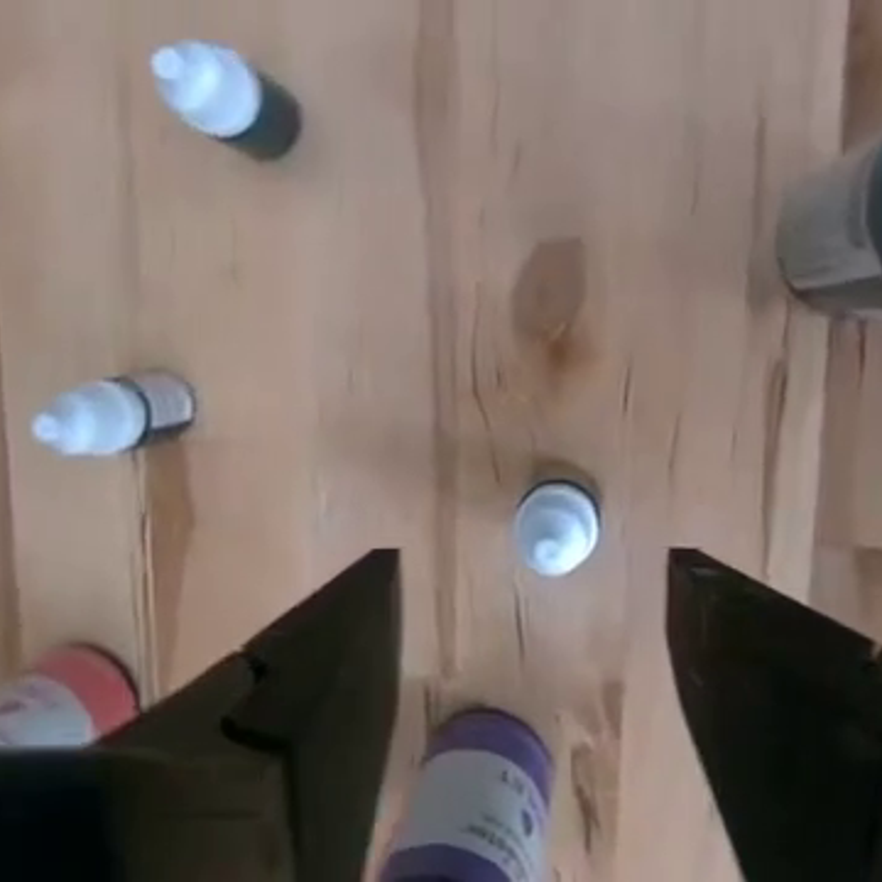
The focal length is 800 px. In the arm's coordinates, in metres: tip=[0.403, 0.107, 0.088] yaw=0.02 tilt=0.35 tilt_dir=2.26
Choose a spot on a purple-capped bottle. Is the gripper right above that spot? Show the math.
Purple-capped bottle: pixel (471, 824)
Where the gripper would land: (577, 513)
Offset right in the picture ≈ -0.020 m
Offset up in the picture ≈ -0.065 m
Picture right, in the arm's axes = (cos(yaw), sin(yaw)) = (cos(0.02), sin(0.02)) = (1.000, 0.020)
Picture up, in the arm's axes = (-sin(yaw), cos(yaw)) = (-0.020, 1.000)
Move = offset right · picture right + offset up · picture up = -0.020 · (1.000, 0.020) + (-0.065) · (-0.020, 1.000) = (-0.019, -0.065) m
Goal = tip + move = (0.403, 0.107) + (-0.019, -0.065) = (0.384, 0.042) m
Distance to move = √((-0.019)² + (-0.065)²) = 0.068 m
Lined up (within 0.02 m)? 0.068 ≥ 0.02, so no
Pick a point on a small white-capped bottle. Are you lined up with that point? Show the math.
Small white-capped bottle: pixel (113, 415)
Where the gripper would land: (577, 513)
Offset right in the picture ≈ -0.106 m
Offset up in the picture ≈ 0.019 m
Picture right, in the arm's axes = (cos(yaw), sin(yaw)) = (cos(0.02), sin(0.02)) = (1.000, 0.020)
Picture up, in the arm's axes = (-sin(yaw), cos(yaw)) = (-0.020, 1.000)
Move = offset right · picture right + offset up · picture up = -0.106 · (1.000, 0.020) + 0.019 · (-0.020, 1.000) = (-0.106, 0.017) m
Goal = tip + move = (0.403, 0.107) + (-0.106, 0.017) = (0.297, 0.124) m
Distance to move = √((-0.106)² + 0.017²) = 0.107 m
Lined up (within 0.02 m)? 0.107 ≥ 0.02, so no
